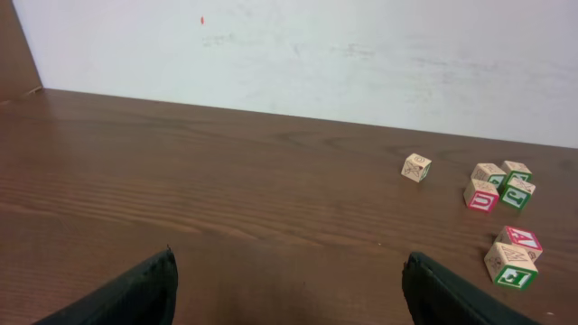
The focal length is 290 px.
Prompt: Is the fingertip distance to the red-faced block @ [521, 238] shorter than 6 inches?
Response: no

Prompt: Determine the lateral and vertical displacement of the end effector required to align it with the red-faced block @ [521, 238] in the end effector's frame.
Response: 9.9 inches right and 5.6 inches down

